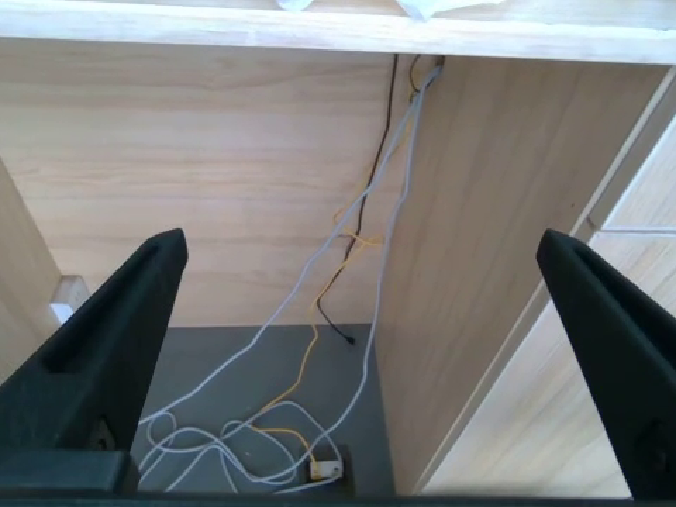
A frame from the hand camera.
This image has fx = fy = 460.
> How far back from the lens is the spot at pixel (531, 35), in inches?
9.6 in
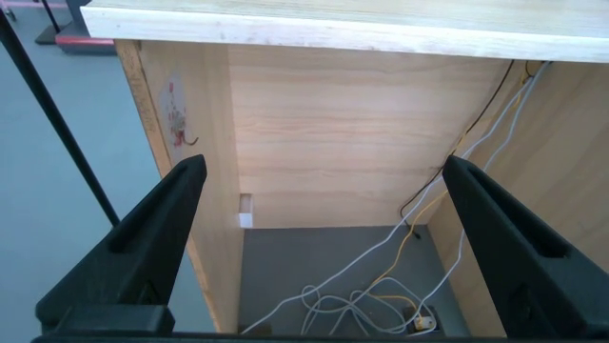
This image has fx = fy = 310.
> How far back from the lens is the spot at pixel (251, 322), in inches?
37.9 in
